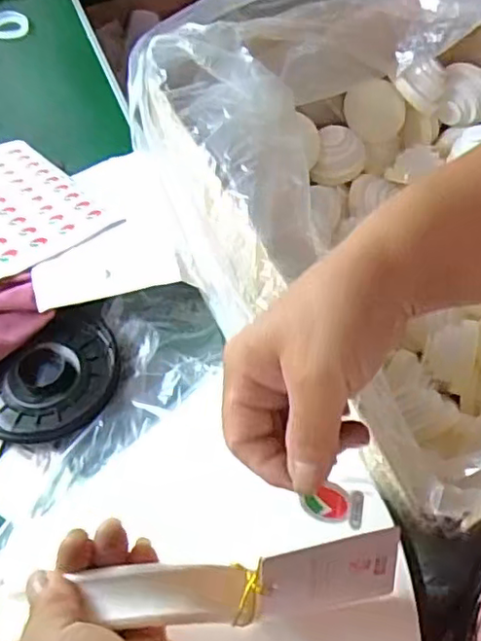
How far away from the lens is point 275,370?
274mm

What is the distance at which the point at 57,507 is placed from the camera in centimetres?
51.8

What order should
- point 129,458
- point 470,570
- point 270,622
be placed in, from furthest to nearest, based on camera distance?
1. point 129,458
2. point 470,570
3. point 270,622

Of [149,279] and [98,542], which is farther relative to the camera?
[149,279]

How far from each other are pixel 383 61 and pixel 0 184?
0.493 metres

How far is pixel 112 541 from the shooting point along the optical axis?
28.4 cm

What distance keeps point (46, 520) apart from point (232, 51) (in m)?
0.524

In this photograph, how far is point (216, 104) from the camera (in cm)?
66.3

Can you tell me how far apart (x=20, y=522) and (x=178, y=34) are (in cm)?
53.2

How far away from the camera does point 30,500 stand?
0.532 meters

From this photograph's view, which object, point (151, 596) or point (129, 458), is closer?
point (151, 596)

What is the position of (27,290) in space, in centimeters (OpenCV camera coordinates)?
(-20.8, -3.0, 60.7)

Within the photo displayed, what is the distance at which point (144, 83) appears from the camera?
0.704m

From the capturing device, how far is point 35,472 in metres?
0.550

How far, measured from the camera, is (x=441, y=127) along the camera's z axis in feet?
2.934

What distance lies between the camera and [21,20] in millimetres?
944

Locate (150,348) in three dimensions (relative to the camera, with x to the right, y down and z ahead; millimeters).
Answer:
(-89, 28, 614)

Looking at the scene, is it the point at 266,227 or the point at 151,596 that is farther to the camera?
the point at 266,227

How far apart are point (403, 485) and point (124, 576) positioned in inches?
8.21

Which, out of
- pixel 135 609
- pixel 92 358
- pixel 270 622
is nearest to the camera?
pixel 135 609

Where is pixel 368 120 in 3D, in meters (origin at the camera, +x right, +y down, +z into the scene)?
(0.180, -0.282, 0.871)

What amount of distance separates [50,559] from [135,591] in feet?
0.799

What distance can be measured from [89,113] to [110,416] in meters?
0.453
